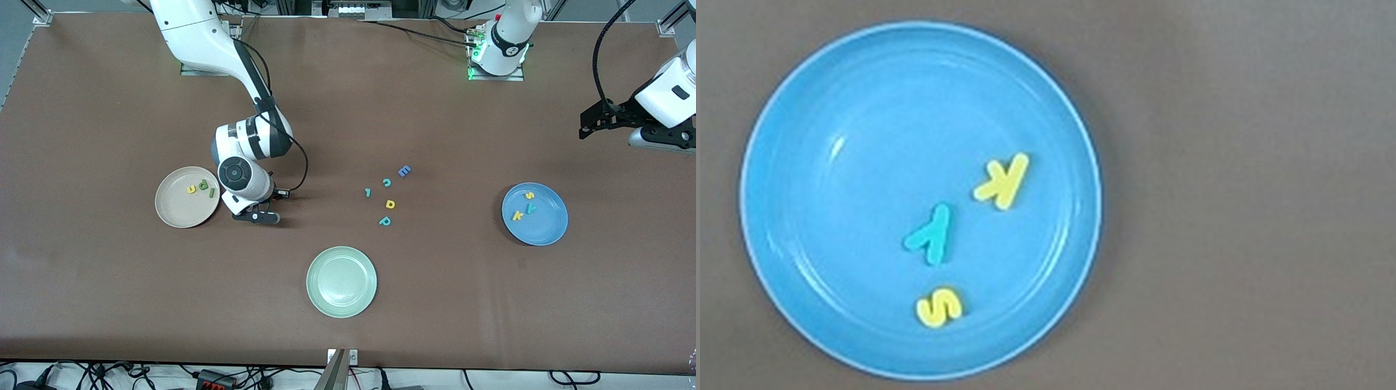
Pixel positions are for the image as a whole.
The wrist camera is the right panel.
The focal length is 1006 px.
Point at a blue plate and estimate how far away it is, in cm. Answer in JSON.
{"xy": [817, 223], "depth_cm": 57.1}
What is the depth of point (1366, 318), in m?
0.582
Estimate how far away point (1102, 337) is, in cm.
58.4
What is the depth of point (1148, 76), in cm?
56.3
